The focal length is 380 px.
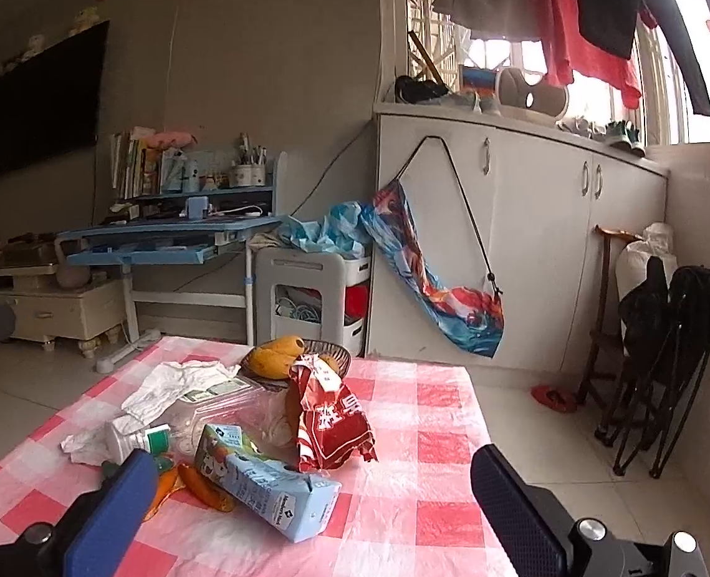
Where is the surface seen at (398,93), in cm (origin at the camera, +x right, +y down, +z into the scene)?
(18.6, -77.9, 138.7)

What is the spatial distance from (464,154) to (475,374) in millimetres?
735

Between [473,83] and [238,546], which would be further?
[473,83]

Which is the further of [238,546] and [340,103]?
[340,103]

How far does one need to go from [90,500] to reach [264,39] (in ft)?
5.696

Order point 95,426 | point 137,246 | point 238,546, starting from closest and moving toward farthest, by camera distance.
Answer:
point 238,546
point 95,426
point 137,246

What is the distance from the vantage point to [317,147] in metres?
1.415

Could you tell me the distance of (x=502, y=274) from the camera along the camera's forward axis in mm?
1194

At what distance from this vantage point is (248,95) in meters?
1.406

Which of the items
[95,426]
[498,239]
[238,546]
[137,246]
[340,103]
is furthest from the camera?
[340,103]

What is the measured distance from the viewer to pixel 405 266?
1.180 metres

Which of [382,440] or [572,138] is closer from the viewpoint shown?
[382,440]

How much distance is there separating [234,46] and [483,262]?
1.338 m

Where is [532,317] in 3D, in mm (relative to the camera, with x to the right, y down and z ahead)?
(606, 79, 1206)

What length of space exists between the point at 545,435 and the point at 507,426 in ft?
0.455

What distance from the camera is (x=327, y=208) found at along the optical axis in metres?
1.450

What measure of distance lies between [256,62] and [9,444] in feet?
5.412

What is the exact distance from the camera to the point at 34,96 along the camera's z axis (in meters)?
1.414

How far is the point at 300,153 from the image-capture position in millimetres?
1426

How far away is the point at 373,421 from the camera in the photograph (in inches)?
13.10

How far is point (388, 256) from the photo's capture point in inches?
46.75

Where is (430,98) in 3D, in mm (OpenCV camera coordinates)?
(302, -739, 1337)

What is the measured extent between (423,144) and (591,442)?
110.6cm
